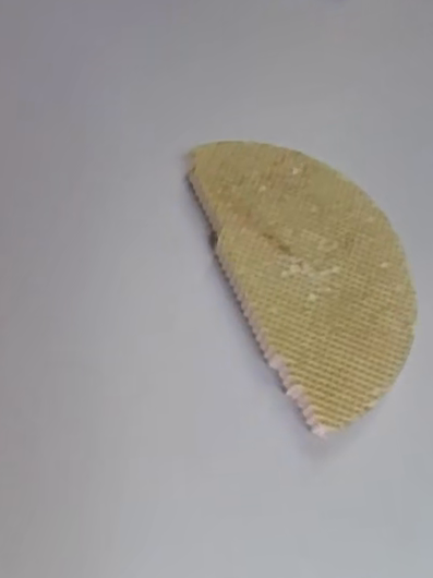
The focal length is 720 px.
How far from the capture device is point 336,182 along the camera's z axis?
0.620ft

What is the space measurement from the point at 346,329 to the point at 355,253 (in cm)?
2.0

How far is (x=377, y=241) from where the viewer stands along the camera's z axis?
183 millimetres

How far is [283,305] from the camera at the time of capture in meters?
0.173

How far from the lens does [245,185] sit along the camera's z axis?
18.5 cm

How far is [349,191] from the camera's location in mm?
188

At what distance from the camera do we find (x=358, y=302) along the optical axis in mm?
176

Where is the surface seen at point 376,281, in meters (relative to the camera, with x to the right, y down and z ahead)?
(0.039, -0.002, 0.179)

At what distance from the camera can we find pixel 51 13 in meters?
0.303

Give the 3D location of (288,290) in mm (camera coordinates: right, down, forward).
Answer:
(17, 0, 175)

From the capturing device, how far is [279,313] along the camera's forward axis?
6.81 inches

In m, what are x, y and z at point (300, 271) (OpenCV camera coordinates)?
(0.020, -0.005, 0.178)

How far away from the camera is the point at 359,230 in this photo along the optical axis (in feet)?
0.604
